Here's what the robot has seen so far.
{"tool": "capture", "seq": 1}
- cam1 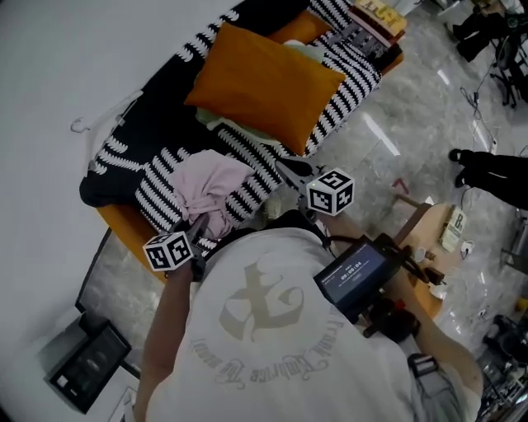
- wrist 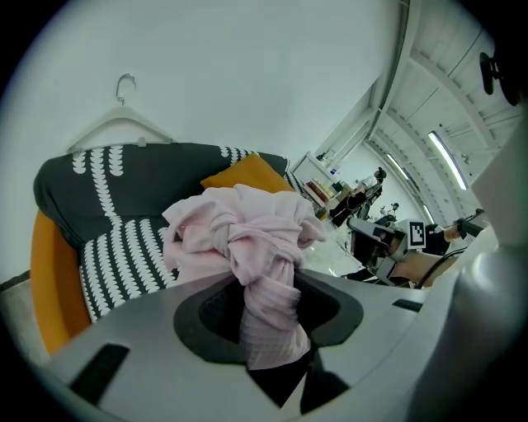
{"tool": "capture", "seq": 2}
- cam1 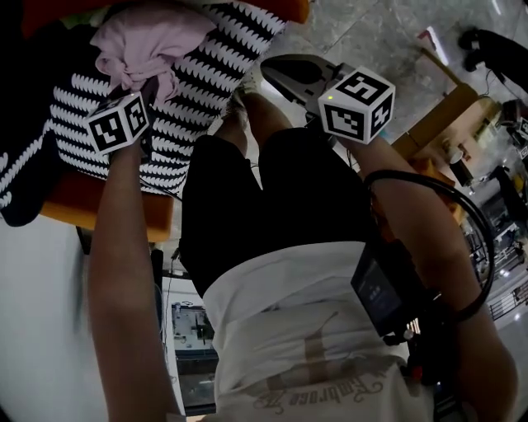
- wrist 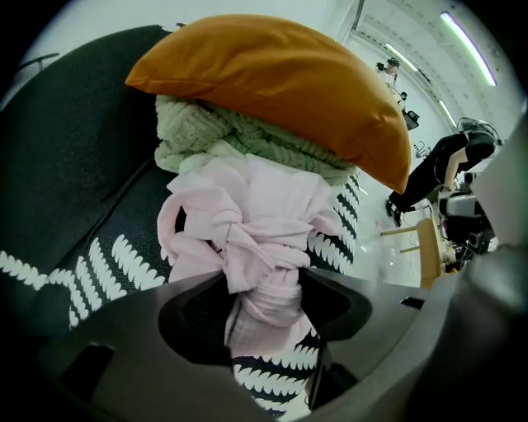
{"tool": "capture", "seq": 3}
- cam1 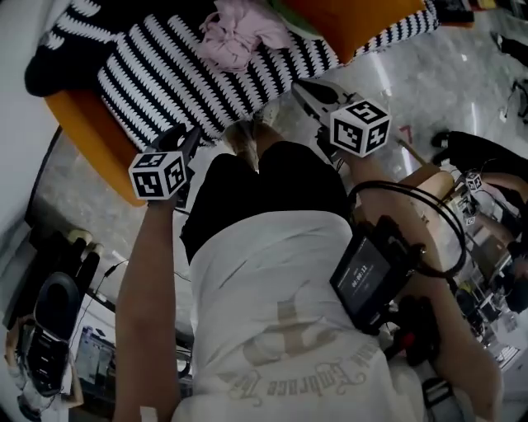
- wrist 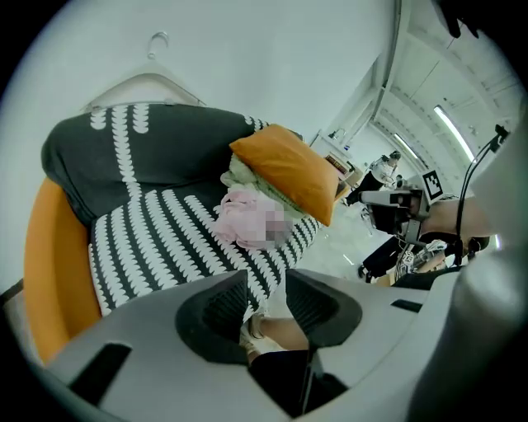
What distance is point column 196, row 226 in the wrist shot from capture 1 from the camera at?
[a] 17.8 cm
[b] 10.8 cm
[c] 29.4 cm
[b]
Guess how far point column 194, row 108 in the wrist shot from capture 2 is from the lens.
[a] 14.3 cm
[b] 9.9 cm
[a]
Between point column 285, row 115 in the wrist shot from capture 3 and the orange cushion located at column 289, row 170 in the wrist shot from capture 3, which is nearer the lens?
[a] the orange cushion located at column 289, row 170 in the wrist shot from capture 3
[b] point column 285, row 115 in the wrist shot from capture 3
[a]
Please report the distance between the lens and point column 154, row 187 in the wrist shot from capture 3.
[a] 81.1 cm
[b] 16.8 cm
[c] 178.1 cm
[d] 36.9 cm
[d]
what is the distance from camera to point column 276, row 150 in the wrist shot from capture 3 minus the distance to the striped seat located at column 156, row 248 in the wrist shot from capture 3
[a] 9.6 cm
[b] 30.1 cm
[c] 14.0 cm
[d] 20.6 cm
[d]
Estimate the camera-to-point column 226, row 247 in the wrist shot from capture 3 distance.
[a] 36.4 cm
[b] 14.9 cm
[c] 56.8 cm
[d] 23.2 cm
[a]
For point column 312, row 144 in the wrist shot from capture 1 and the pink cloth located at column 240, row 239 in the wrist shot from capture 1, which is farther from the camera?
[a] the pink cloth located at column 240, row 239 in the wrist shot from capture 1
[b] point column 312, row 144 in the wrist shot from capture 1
[b]
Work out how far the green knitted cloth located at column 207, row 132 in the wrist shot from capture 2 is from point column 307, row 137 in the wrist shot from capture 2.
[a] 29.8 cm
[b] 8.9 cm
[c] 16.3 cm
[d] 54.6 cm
[c]
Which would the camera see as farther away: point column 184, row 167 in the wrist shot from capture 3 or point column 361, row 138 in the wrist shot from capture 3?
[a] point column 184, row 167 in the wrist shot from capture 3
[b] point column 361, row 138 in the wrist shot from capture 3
[b]
